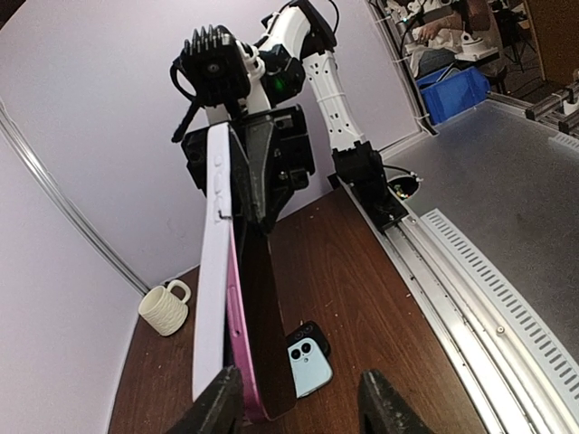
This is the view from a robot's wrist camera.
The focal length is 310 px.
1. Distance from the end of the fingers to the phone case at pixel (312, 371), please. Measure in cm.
Around 33.8 cm, I'd say.
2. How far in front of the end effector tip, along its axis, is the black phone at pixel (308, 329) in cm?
29.4 cm.
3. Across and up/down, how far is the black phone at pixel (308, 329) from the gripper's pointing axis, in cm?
Move the gripper 1.4 cm to the right and 25.4 cm down.
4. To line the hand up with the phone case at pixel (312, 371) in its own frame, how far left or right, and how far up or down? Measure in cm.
The alignment correction needed for the phone case at pixel (312, 371) in gripper coordinates is 1.7 cm to the right and 26.1 cm down.
